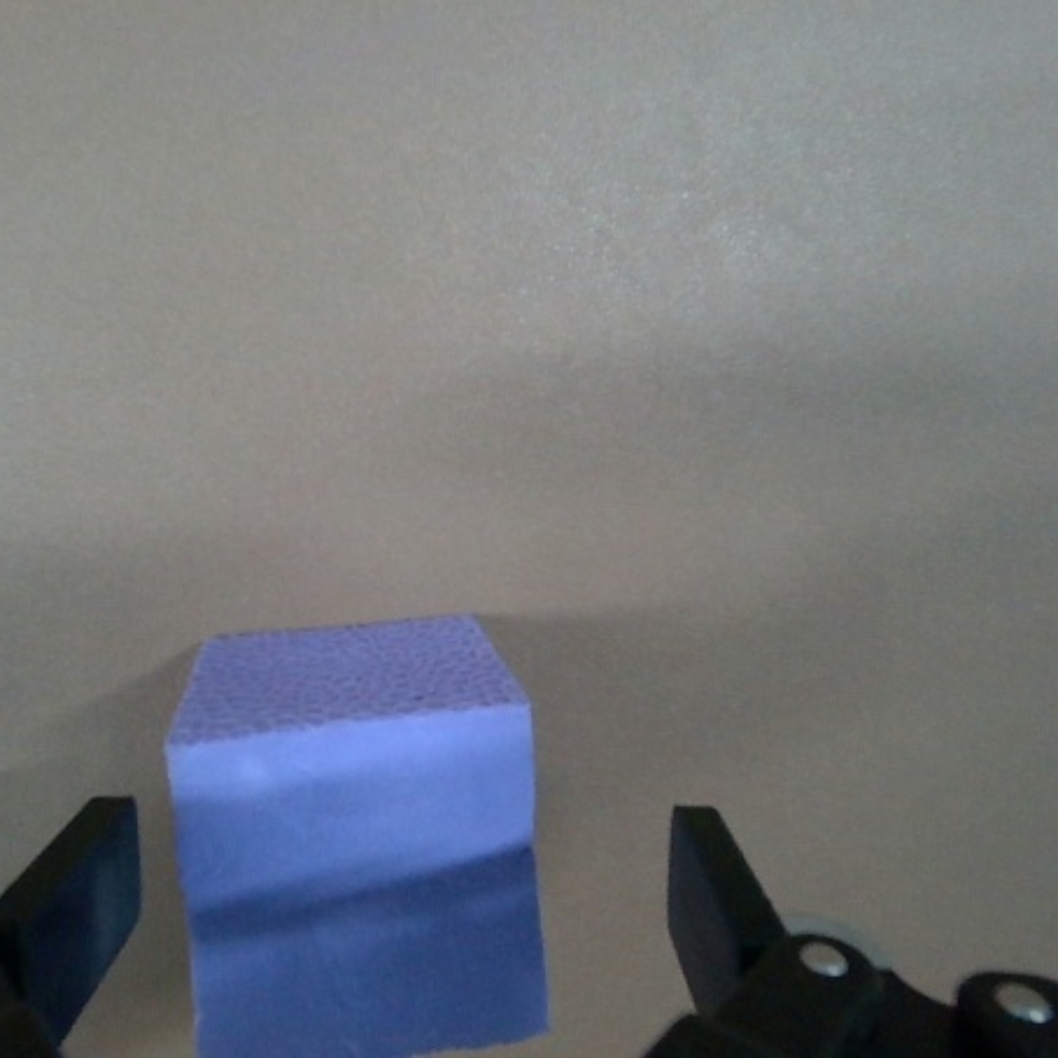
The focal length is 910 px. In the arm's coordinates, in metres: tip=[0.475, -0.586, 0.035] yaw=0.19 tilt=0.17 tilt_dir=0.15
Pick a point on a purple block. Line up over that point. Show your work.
Purple block: at (355, 856)
Spot straight below the gripper: (405, 850)
Gap right in the image ≈ -0.010 m
Gap up in the image ≈ 0.010 m
Image right, in the arm's axes = (cos(yaw), sin(yaw)) = (cos(0.19), sin(0.19)) = (0.982, 0.189)
Image up, in the arm's axes = (-sin(yaw), cos(yaw)) = (-0.189, 0.982)
Move = gap right × image right + gap up × image up = -0.010 × (0.982, 0.189) + 0.010 × (-0.189, 0.982) = (-0.012, 0.008) m
Goal = tip + move = (0.475, -0.586) + (-0.012, 0.008) = (0.463, -0.578) m
Length of the move = √((-0.012)² + 0.008²) = 0.014 m
Lined up already (within 0.02 m)? 0.014 < 0.02, so yes
